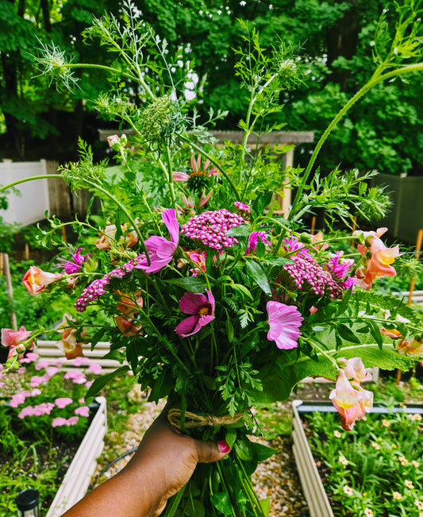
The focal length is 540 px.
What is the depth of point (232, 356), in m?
0.629
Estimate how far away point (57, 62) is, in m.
0.617
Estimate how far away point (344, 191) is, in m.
0.597
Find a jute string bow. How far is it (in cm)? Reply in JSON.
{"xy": [200, 419], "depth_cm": 66.7}
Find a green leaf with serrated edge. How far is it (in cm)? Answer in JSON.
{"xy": [324, 368], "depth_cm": 66.0}
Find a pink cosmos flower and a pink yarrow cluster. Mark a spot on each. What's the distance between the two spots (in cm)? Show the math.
Pink cosmos flower: at (161, 245), depth ≈ 55.4 cm
Pink yarrow cluster: at (320, 275), depth ≈ 57.4 cm
Difference in the image plane ≈ 16.9 cm
Depth difference = 57.4 − 55.4 = 2.0 cm
Total distance = √(difference in the image plane² + depth difference²) = √(16.9² + 2.0²) = 17.0 cm
